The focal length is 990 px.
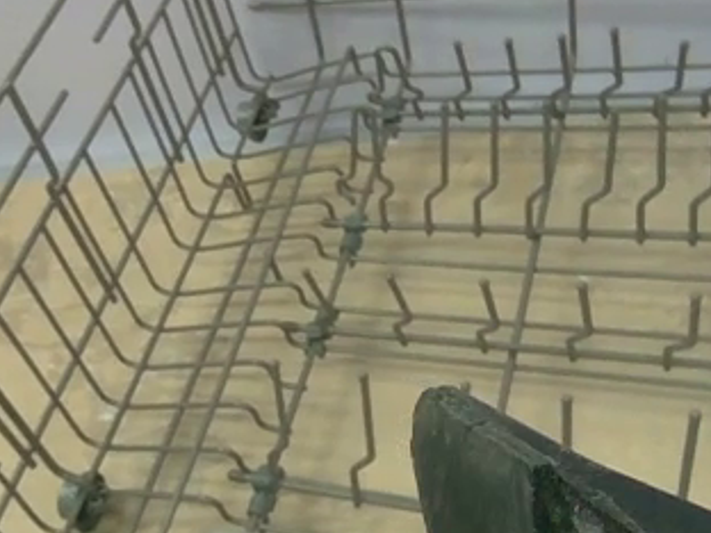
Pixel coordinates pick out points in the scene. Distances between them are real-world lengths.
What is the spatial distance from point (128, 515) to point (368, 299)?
0.201 m

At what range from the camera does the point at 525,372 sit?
58.2cm

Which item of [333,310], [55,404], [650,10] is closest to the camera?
[55,404]

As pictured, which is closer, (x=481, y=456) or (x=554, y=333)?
(x=481, y=456)

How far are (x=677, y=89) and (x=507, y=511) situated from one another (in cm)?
61.1

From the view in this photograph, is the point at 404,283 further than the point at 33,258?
No

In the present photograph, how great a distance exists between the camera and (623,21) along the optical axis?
691mm

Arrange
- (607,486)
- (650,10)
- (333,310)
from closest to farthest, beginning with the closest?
(607,486)
(333,310)
(650,10)

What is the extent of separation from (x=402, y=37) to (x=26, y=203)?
1.049 ft

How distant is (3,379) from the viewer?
65.0 centimetres

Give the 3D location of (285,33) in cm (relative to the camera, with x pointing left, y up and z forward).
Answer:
(5.2, 16.5, 71.3)

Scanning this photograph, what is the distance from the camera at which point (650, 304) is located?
601mm

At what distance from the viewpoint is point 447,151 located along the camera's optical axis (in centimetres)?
68.5

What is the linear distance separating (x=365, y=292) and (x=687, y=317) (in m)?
0.180

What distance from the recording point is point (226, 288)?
0.659 m

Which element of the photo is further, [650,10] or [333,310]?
[650,10]

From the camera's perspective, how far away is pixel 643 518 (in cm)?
10.1

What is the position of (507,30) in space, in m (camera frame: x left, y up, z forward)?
(-0.094, 0.155, 0.698)

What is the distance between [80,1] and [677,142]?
0.412m

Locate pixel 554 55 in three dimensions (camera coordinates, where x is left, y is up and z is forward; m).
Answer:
(-0.126, 0.140, 0.710)

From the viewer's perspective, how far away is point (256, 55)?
28.67 inches

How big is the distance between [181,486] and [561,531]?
48.0cm

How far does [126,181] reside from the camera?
76.7cm
